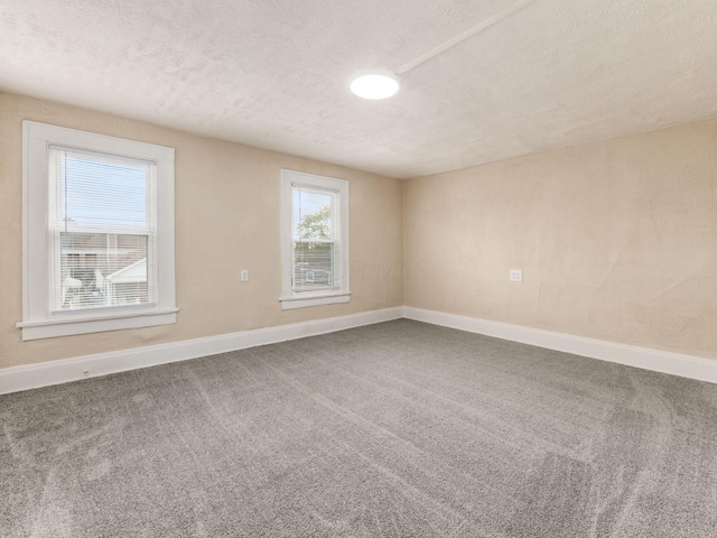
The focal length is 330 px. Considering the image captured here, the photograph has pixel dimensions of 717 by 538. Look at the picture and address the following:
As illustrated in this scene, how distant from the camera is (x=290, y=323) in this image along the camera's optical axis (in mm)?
4281

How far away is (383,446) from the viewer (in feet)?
6.37

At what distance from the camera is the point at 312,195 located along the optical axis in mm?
4520

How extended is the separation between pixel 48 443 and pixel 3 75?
2495 mm

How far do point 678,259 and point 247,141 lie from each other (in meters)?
4.47

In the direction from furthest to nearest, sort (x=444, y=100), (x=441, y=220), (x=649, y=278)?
(x=441, y=220) > (x=649, y=278) > (x=444, y=100)

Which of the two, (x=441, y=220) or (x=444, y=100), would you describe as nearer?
(x=444, y=100)

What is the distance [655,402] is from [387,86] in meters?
3.06

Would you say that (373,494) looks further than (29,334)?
No

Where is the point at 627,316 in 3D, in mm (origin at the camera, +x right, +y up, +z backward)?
(2749, -486, -3412)

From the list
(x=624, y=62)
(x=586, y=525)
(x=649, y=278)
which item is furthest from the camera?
(x=649, y=278)

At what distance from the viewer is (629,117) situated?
2877mm

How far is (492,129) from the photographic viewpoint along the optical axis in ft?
10.7

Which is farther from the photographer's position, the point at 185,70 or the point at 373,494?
the point at 185,70

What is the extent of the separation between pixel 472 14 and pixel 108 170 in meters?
3.19

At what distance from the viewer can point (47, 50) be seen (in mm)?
2037

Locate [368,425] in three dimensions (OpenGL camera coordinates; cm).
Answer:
(6, -102, -218)

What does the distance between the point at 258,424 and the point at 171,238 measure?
216cm

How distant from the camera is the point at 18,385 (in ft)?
8.74

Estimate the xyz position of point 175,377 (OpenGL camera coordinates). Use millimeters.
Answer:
(-1632, -963, -2980)

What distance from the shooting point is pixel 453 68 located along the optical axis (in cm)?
219

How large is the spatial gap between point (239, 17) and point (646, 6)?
201cm

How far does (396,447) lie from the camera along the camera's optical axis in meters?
1.93
